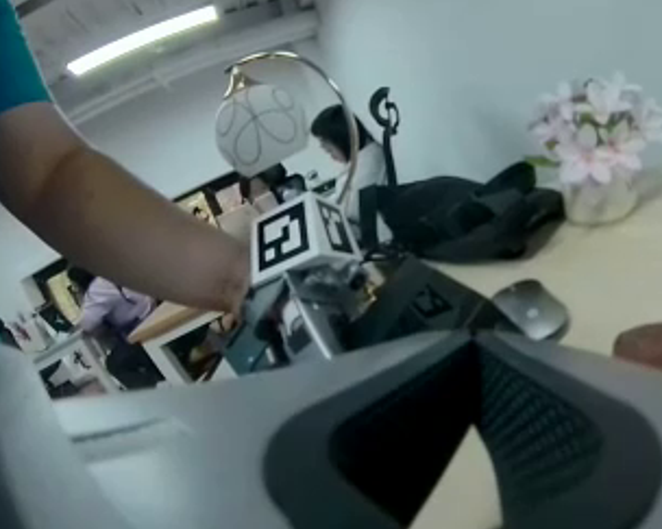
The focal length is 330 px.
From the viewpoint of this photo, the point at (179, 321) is 1.09 m away.
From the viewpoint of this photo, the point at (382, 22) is 1.68 m away.
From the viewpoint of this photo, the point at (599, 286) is 0.25 m away.
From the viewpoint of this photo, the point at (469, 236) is 0.42 m away.
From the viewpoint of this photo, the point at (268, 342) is 0.28 m away.
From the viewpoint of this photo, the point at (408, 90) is 1.81 m away.
